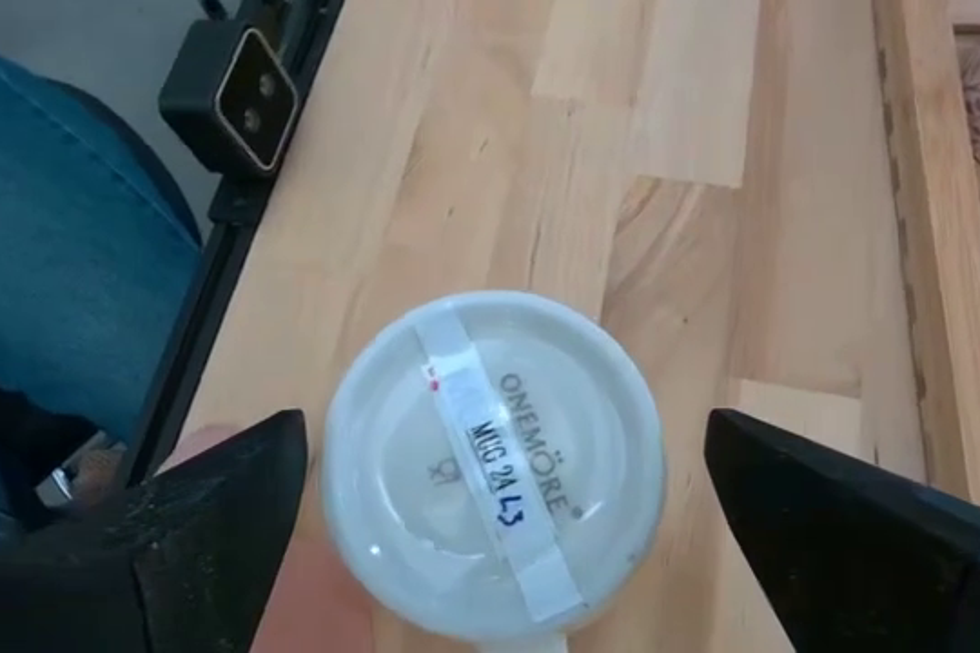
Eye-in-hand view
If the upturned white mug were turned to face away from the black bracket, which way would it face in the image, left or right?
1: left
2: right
2
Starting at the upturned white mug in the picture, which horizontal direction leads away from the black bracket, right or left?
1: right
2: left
1
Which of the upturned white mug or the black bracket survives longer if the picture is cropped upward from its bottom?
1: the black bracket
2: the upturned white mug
1
